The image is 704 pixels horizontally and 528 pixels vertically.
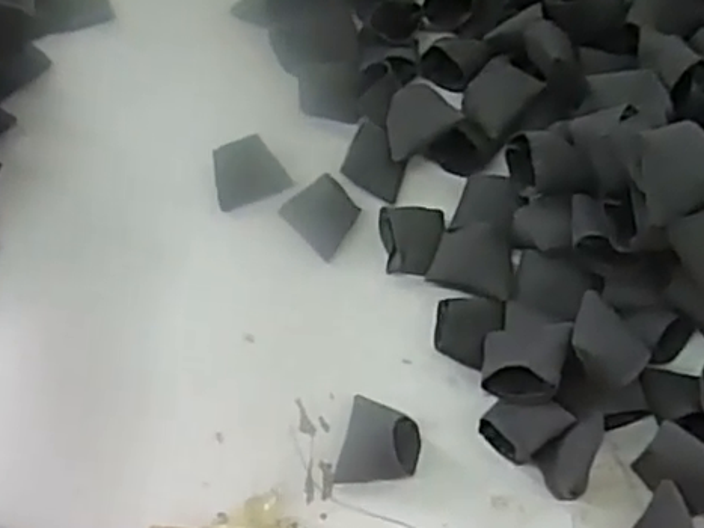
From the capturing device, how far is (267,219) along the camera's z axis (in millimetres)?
494

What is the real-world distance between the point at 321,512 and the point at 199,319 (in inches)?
4.81

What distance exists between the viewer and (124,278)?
18.93 inches

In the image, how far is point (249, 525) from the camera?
40.1cm

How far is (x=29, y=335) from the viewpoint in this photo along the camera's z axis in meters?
0.463

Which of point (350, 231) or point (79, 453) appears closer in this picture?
point (79, 453)

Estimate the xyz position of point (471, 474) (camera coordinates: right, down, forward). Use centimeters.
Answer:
(5.7, 10.0, 42.3)

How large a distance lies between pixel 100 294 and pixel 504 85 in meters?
0.253

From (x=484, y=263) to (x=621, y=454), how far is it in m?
0.114

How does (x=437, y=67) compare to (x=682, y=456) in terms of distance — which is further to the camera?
(x=437, y=67)

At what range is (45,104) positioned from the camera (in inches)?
21.30

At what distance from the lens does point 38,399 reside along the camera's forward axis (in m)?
0.443

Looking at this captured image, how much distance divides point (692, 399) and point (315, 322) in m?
0.186

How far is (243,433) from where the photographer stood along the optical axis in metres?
0.435

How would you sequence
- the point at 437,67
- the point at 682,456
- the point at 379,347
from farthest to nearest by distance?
the point at 437,67, the point at 379,347, the point at 682,456

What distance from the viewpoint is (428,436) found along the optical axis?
433 mm

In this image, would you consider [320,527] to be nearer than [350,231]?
Yes

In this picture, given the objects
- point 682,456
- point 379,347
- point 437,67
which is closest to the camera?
point 682,456

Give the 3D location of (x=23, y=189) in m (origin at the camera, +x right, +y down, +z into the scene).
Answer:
(-0.193, -0.044, 0.509)

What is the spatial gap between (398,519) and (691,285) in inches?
6.99

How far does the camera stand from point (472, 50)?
0.522 metres

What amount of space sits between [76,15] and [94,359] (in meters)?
0.252

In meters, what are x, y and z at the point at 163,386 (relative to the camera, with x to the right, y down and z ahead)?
(-0.096, 0.063, 0.448)
